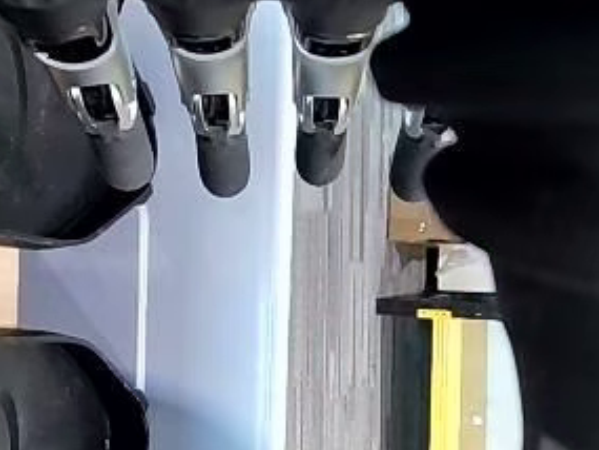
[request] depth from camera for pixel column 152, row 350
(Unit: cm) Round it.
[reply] 33 cm.
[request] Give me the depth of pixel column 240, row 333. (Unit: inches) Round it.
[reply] 13 in.
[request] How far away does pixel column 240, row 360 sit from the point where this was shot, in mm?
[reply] 335 mm.
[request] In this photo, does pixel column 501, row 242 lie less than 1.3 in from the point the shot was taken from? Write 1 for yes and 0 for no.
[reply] 0
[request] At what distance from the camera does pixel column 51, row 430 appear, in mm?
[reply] 287 mm.
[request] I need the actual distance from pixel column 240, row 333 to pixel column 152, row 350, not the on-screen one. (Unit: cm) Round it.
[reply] 5 cm.
